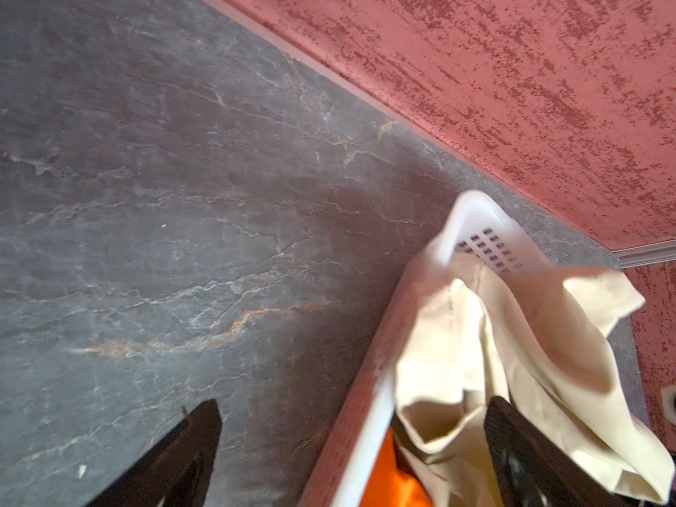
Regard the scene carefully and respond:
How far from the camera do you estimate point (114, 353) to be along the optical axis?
19.7cm

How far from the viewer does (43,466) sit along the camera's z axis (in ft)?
0.566

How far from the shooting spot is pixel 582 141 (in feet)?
1.284

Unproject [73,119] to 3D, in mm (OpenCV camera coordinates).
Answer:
(-190, -90, 216)

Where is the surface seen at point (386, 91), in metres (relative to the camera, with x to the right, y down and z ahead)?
(0.067, -0.205, 0.382)

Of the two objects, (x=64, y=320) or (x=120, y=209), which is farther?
(x=120, y=209)

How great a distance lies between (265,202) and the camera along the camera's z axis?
0.269 meters

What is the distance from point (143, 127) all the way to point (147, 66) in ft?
0.177

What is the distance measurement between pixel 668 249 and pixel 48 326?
1.002 metres

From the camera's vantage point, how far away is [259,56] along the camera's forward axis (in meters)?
0.301

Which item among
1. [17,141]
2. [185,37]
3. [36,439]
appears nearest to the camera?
[36,439]

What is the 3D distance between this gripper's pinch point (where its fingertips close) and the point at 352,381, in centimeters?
18.5

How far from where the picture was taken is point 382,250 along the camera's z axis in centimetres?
31.9

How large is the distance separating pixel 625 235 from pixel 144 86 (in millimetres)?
878

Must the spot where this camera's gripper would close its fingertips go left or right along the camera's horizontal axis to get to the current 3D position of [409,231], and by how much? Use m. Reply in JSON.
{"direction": "right", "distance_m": 0.084}

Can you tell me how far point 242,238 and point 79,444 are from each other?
15.7cm

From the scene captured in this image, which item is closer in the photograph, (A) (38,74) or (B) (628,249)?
(A) (38,74)

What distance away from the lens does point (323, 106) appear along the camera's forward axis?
12.78 inches

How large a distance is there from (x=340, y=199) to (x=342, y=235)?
0.038 meters

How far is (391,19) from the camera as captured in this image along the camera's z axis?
0.300 meters

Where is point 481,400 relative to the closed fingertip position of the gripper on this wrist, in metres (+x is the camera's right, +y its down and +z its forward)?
(0.102, 0.050, 0.110)

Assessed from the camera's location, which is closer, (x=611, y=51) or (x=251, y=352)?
(x=251, y=352)

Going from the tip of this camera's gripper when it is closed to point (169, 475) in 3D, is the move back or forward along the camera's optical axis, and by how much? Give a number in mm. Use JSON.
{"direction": "back", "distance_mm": 22}

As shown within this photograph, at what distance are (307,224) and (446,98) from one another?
10.12 inches

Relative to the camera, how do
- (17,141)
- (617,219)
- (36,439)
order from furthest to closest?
1. (617,219)
2. (17,141)
3. (36,439)

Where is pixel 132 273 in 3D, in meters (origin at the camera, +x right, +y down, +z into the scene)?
(-0.145, 0.014, 0.211)

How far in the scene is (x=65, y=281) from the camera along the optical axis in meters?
0.194
